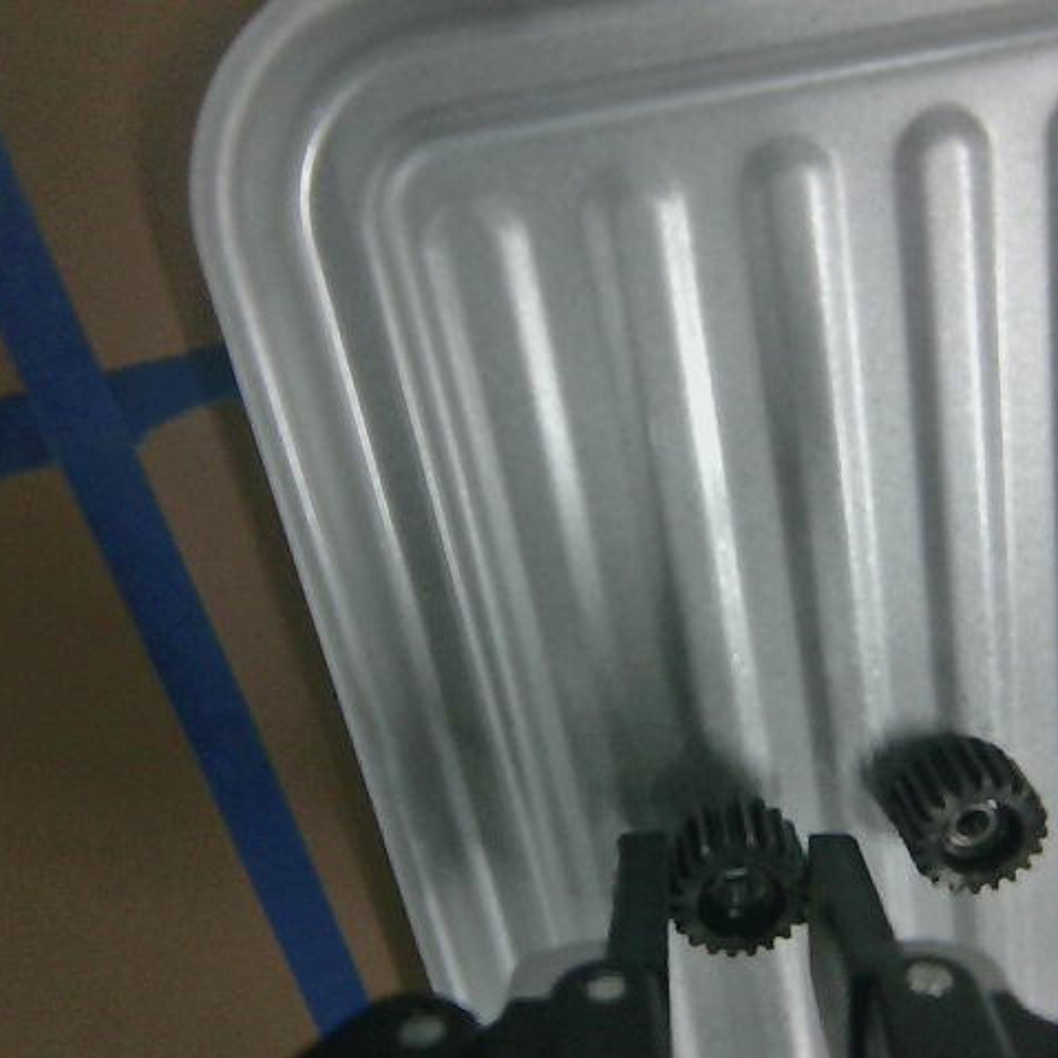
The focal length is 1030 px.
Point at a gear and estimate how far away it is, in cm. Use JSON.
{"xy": [736, 855], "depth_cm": 14.5}
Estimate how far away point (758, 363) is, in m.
0.137
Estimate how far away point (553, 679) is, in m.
0.150
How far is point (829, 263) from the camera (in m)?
0.134
